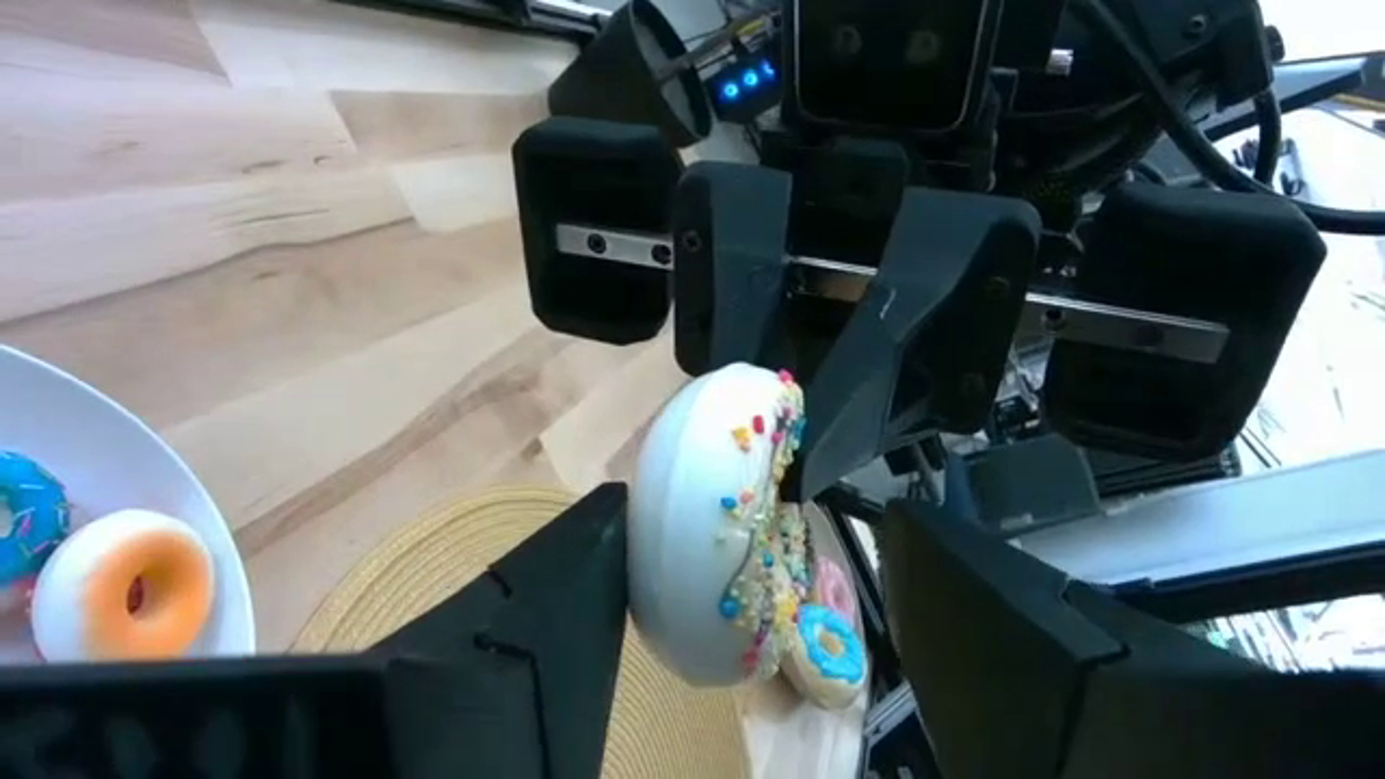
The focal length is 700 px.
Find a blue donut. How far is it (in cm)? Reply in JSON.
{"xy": [27, 509], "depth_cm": 19.4}
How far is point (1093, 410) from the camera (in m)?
0.176
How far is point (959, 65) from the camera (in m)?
0.166
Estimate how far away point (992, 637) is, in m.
0.073
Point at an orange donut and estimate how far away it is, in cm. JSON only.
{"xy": [137, 585], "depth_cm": 20.7}
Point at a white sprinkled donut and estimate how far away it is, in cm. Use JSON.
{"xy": [715, 520], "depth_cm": 9.0}
